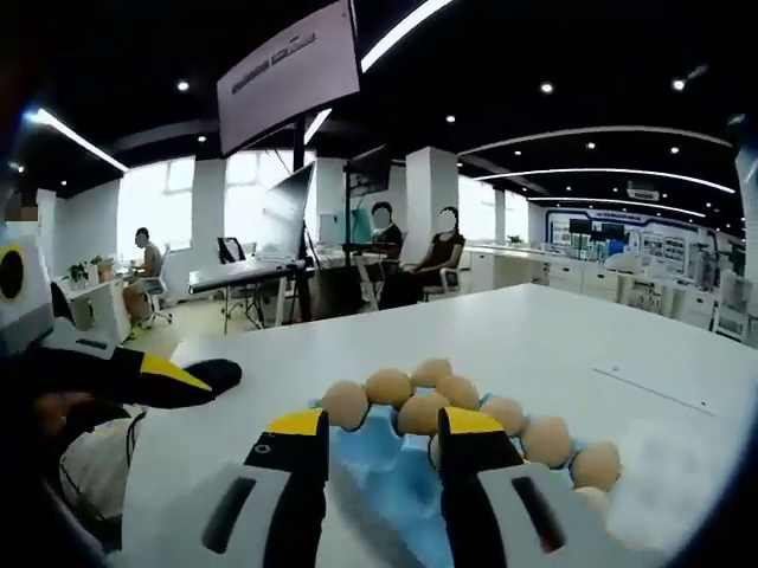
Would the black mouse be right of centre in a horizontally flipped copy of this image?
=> Yes.
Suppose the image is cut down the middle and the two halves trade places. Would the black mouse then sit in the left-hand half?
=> No.
